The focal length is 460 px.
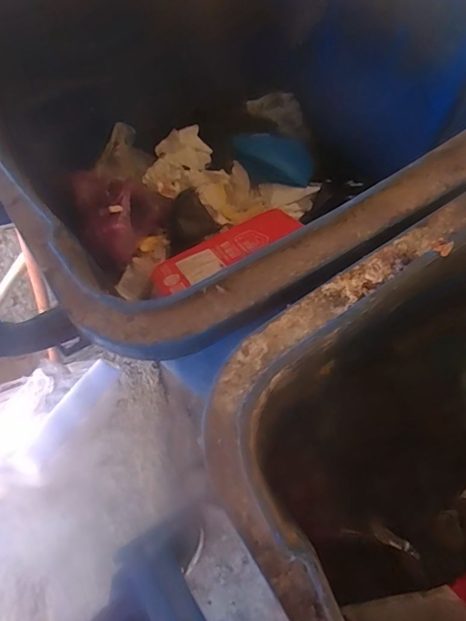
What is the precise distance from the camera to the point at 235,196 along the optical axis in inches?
33.49

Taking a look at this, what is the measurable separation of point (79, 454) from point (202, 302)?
3.218ft

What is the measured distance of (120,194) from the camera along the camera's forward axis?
0.73m

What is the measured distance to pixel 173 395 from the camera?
126.2 centimetres

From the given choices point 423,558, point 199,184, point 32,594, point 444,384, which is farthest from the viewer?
point 32,594

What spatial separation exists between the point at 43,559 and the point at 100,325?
97.6 cm

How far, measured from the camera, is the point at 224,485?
0.32 meters

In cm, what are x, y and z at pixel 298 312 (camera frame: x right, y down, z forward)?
(5.1, 0.2, 35.8)

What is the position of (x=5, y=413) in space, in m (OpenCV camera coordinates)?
(-0.411, 0.185, 0.832)

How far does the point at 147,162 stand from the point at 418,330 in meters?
0.57

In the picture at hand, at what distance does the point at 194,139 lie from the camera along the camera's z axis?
83.9 centimetres

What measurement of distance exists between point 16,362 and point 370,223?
44.01 inches

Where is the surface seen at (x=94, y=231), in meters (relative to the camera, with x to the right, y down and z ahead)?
(-0.221, -0.126, 0.734)

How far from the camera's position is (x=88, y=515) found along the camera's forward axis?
1121mm

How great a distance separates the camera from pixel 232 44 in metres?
0.82

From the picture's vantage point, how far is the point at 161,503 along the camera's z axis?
3.711 ft

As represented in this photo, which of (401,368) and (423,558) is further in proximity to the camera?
(401,368)

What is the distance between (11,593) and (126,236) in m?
0.89

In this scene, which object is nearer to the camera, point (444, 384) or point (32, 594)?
point (444, 384)

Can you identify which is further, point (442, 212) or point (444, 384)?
point (444, 384)

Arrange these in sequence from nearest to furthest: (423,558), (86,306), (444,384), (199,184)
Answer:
(86,306) → (423,558) → (444,384) → (199,184)

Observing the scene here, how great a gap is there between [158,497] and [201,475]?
117 millimetres

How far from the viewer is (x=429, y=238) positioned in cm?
38.2
